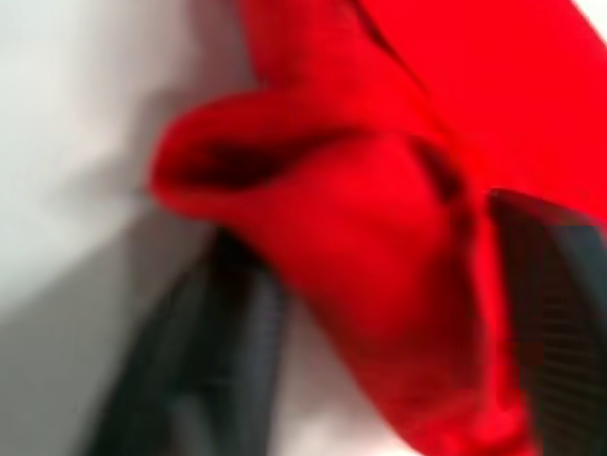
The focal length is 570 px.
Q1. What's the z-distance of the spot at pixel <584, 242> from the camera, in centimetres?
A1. The depth is 6.8 centimetres.

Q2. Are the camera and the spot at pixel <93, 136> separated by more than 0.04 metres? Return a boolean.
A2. true

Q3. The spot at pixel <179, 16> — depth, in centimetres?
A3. Estimated at 9.5 centimetres.

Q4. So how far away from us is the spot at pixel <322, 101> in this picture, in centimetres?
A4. Maybe 8.4 centimetres.

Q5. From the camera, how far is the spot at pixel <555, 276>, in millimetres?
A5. 68 millimetres.

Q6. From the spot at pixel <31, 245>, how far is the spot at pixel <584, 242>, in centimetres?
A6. approx 7.0 centimetres

